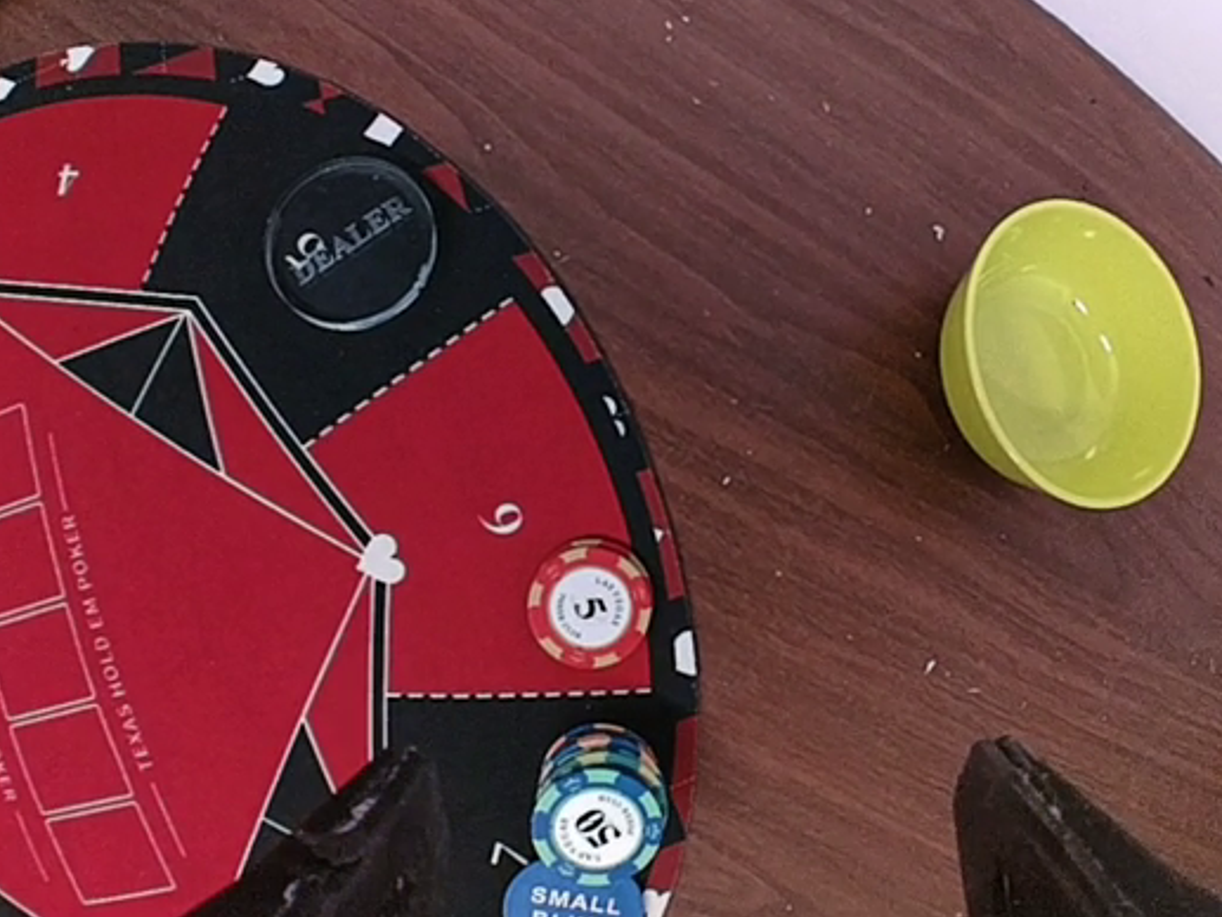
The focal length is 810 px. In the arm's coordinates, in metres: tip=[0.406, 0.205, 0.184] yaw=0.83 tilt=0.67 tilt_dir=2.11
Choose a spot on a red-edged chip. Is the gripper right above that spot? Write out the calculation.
Red-edged chip: pixel (592, 592)
Going straight down, the gripper lands at: (586, 646)
Gap right in the image: about 0.001 m
Gap up in the image: about 0.018 m
Image right, in the arm's axes = (cos(yaw), sin(yaw)) = (cos(0.83), sin(0.83)) = (0.675, 0.738)
Image up, in the arm's axes = (-sin(yaw), cos(yaw)) = (-0.738, 0.675)
Move = gap right * image right + gap up * image up = 0.001 * (0.675, 0.738) + 0.018 * (-0.738, 0.675) = (-0.013, 0.013) m
New position = tip + move = (0.406, 0.205) + (-0.013, 0.013) = (0.393, 0.218) m
Distance to move = sqrt((-0.013)^2 + 0.013^2) = 0.018 m
Lined up (within 0.02 m)? 0.018 < 0.02, so yes
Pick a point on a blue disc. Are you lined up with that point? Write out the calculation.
Blue disc: pixel (549, 901)
Going straight down, the gripper lands at: (586, 646)
Gap right in the image: about -0.015 m
Gap up in the image: about -0.093 m
Image right, in the arm's axes = (cos(yaw), sin(yaw)) = (cos(0.83), sin(0.83)) = (0.675, 0.738)
Image up, in the arm's axes = (-sin(yaw), cos(yaw)) = (-0.738, 0.675)
Move = gap right * image right + gap up * image up = -0.015 * (0.675, 0.738) + (-0.093) * (-0.738, 0.675) = (0.059, -0.074) m
New position = tip + move = (0.406, 0.205) + (0.059, -0.074) = (0.465, 0.131) m
Distance to move = sqrt(0.059^2 + (-0.074)^2) = 0.095 m
Lined up (within 0.02 m)? 0.095 >= 0.02, so no
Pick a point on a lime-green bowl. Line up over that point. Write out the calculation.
Lime-green bowl: pixel (1069, 343)
Going straight down, the gripper lands at: (586, 646)
Gap right in the image: about 0.193 m
Gap up in the image: about 0.107 m
Image right, in the arm's axes = (cos(yaw), sin(yaw)) = (cos(0.83), sin(0.83)) = (0.675, 0.738)
Image up, in the arm's axes = (-sin(yaw), cos(yaw)) = (-0.738, 0.675)
Move = gap right * image right + gap up * image up = 0.193 * (0.675, 0.738) + 0.107 * (-0.738, 0.675) = (0.051, 0.215) m
New position = tip + move = (0.406, 0.205) + (0.051, 0.215) = (0.457, 0.420) m
Distance to move = sqrt(0.051^2 + 0.215^2) = 0.221 m
Lined up before moving (within 0.02 m)? 0.221 >= 0.02, so no
